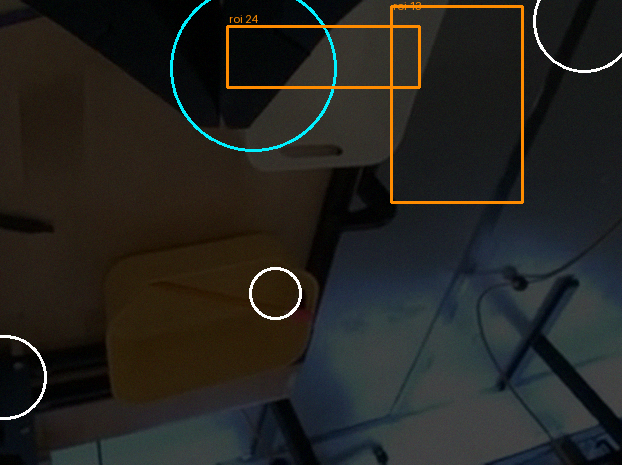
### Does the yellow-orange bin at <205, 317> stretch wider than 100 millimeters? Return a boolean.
True

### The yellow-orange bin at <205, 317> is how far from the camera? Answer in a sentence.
The distance between the camera and the yellow-orange bin at <205, 317> comes out to 688 millimeters.

